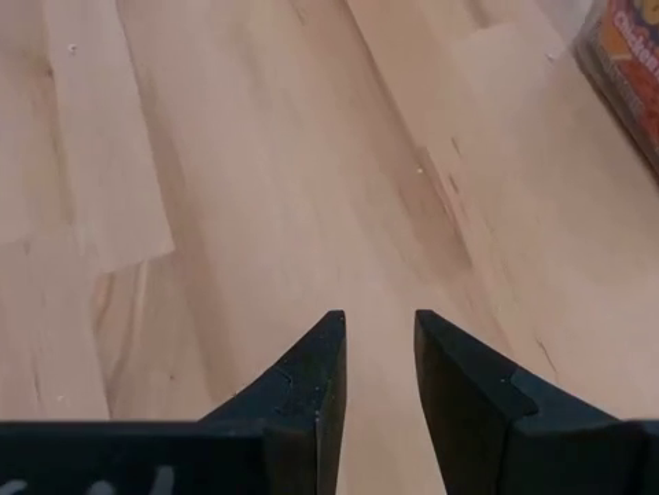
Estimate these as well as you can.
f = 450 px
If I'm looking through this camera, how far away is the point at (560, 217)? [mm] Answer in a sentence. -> The z-distance from the camera to the point at (560, 217) is 227 mm.
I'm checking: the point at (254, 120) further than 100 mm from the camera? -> yep
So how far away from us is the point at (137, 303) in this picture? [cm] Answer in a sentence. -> The point at (137, 303) is at a depth of 21.8 cm.
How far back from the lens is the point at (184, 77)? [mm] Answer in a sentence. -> From the lens, the point at (184, 77) is about 264 mm away.
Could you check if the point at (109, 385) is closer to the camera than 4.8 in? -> nope
